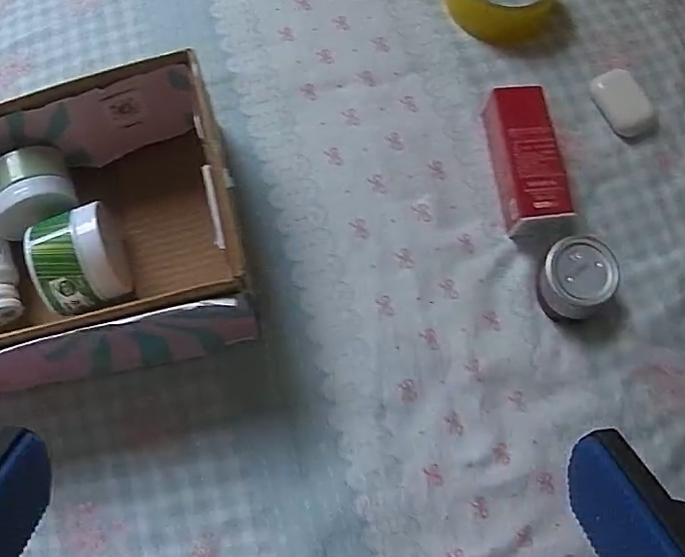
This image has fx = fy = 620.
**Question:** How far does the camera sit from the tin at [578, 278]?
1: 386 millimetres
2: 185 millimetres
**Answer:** 1

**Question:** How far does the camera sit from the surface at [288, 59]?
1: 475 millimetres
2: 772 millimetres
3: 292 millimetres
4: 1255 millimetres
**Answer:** 1

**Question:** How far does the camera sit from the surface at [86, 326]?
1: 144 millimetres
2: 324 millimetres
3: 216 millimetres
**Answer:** 2

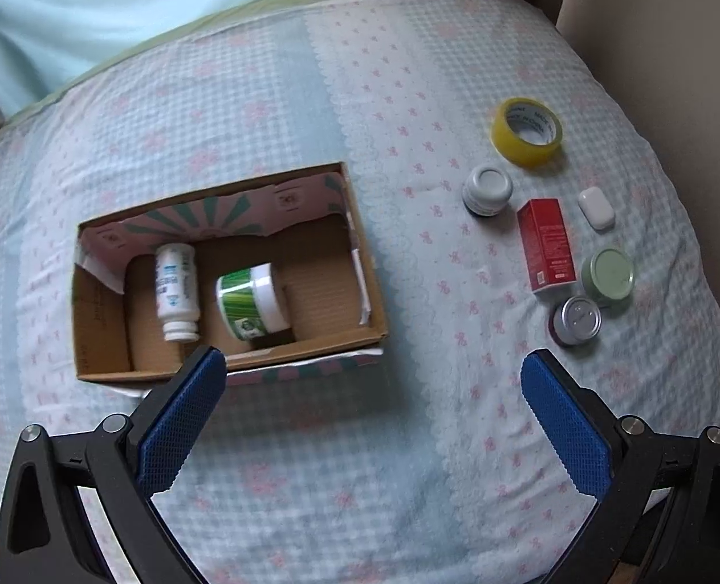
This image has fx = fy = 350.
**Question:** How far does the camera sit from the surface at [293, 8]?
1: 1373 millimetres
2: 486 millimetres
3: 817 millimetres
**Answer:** 2

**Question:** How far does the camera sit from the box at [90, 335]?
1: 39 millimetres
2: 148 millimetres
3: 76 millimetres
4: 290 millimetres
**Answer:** 4

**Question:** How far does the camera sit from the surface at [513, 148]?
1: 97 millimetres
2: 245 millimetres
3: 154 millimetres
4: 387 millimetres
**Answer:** 4

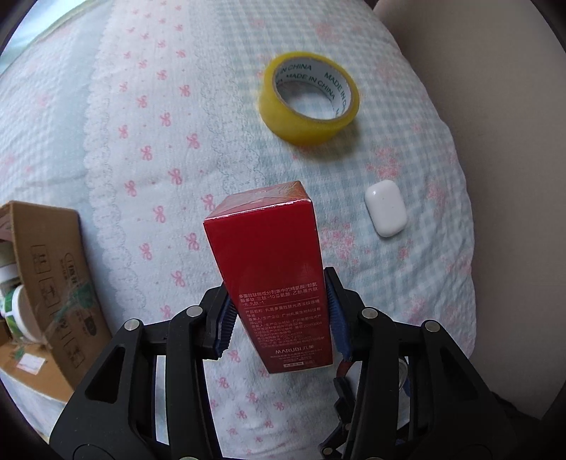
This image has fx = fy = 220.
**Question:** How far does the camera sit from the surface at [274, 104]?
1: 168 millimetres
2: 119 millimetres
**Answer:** 1

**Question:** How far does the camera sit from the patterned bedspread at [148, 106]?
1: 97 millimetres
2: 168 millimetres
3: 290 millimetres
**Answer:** 2

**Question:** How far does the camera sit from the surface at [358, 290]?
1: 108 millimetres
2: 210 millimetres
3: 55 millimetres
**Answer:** 2

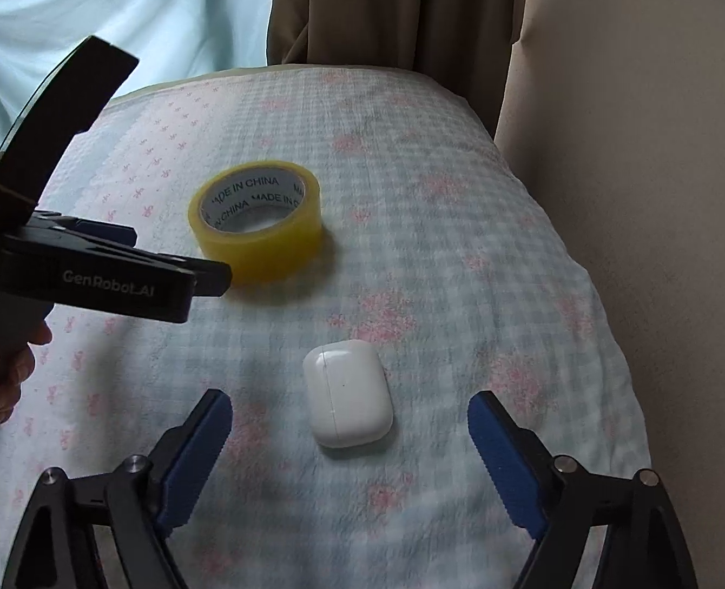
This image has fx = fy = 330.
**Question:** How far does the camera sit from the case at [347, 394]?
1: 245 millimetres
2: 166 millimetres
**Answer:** 2

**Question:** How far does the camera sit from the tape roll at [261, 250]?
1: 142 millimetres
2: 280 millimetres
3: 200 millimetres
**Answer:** 3

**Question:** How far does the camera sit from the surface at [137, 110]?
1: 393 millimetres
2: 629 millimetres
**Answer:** 1

